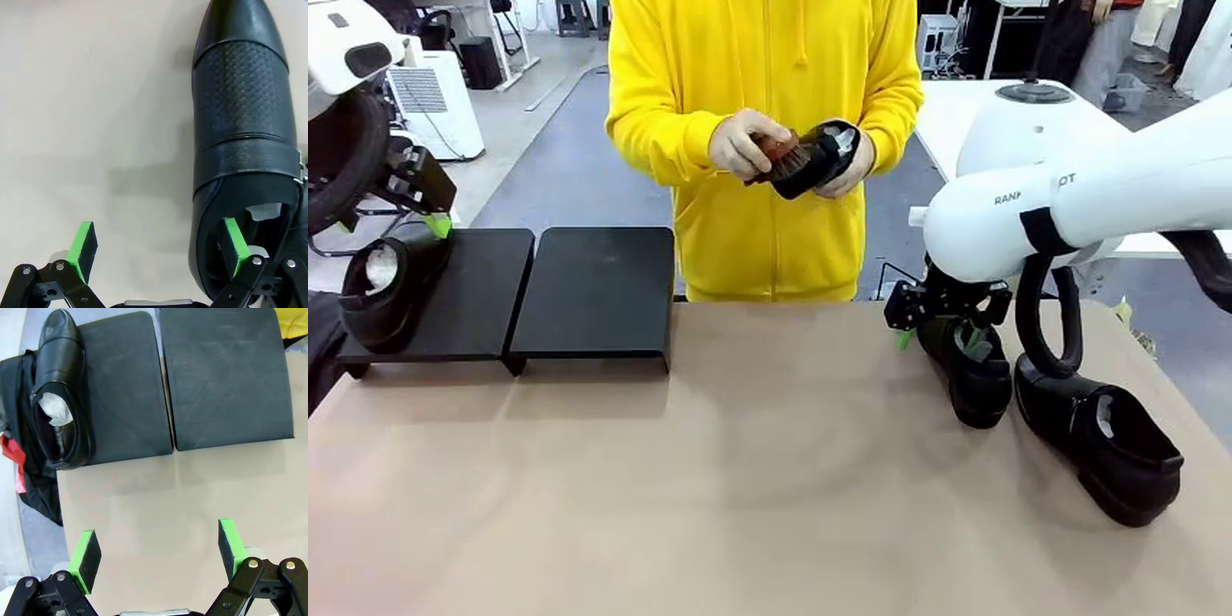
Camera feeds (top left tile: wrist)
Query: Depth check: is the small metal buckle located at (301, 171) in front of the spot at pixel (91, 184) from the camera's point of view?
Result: Yes.
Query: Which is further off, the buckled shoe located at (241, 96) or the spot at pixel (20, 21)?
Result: The spot at pixel (20, 21).
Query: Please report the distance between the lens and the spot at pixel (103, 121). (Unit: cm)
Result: Roughly 21.0 cm.
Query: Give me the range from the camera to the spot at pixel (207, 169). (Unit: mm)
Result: Roughly 139 mm.
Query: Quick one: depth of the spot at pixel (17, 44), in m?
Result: Roughly 0.194 m.
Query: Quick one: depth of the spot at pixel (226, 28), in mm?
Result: Roughly 150 mm.
